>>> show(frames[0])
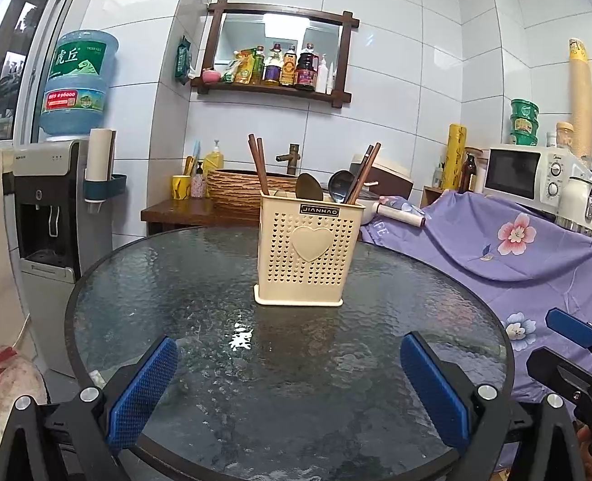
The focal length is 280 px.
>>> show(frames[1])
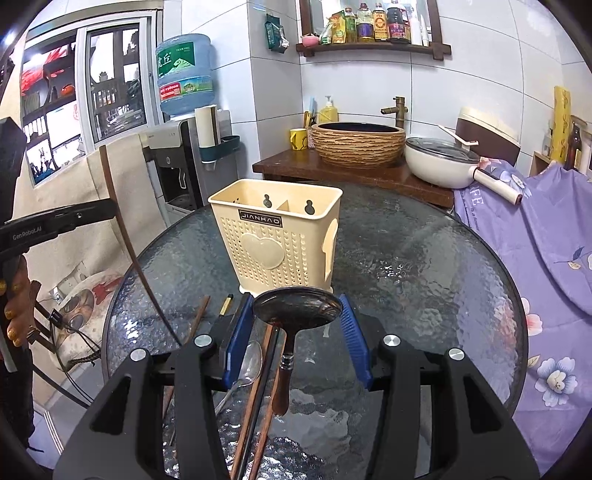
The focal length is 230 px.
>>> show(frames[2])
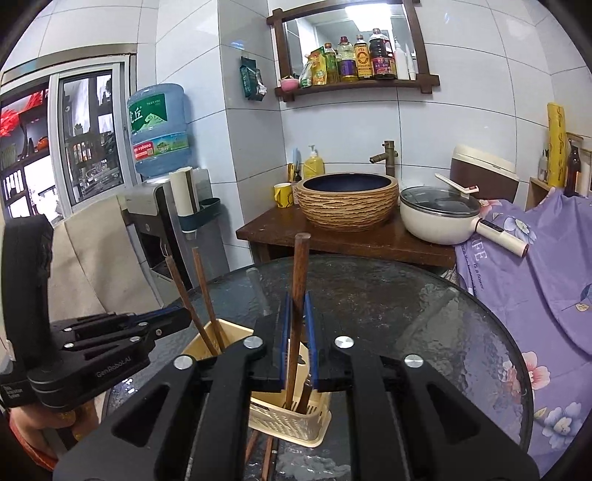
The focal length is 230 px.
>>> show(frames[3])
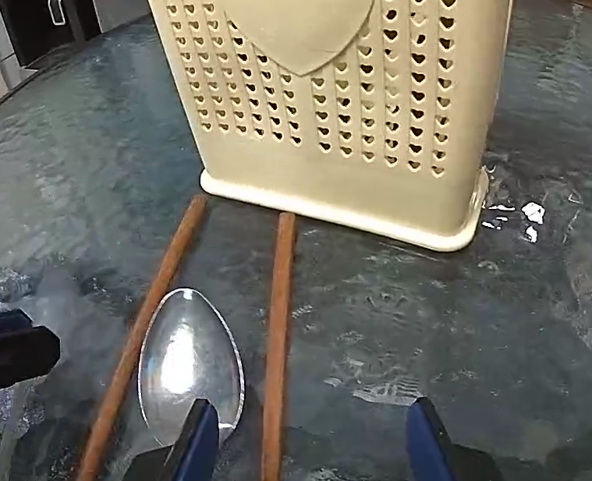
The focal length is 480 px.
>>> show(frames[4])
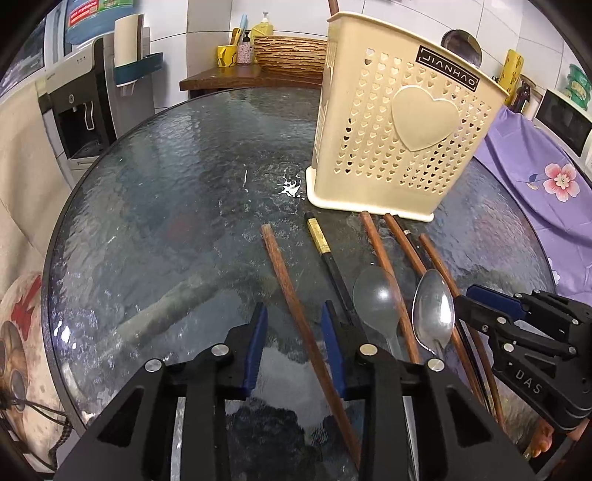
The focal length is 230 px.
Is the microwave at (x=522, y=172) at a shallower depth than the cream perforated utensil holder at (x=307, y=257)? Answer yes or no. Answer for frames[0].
No

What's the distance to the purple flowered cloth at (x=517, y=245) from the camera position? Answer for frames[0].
Around 70.1cm.

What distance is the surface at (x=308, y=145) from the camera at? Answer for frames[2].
It's roughly 107.6cm from the lens.

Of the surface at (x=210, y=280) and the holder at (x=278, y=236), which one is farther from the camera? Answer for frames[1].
I'd go with the surface at (x=210, y=280).

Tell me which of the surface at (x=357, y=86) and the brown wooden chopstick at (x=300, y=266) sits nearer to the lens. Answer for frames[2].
The closer one is the brown wooden chopstick at (x=300, y=266).

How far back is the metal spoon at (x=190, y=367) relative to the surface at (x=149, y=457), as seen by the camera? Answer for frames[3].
I'd say 5.8cm.

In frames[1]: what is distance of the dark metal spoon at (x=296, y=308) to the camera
10.9cm.

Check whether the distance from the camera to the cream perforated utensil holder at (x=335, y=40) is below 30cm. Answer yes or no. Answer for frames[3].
Yes

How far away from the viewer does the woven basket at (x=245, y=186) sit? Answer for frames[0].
That's 92.7cm.

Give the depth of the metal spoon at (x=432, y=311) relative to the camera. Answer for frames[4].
12.6cm.

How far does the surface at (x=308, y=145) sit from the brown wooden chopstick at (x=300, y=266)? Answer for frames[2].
Best guess: 107.6cm.

